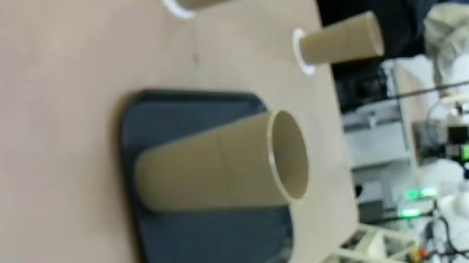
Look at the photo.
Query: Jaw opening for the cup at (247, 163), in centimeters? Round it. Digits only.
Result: 7
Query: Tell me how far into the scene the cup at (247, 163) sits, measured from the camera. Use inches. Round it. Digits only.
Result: 15
